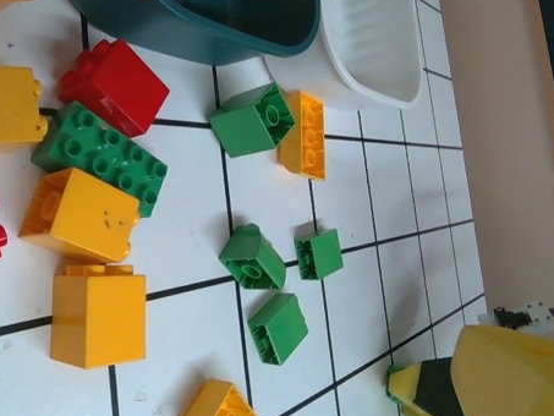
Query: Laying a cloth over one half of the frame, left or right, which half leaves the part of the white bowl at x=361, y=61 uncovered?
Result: Left.
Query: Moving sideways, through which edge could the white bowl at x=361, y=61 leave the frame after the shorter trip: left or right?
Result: Right.
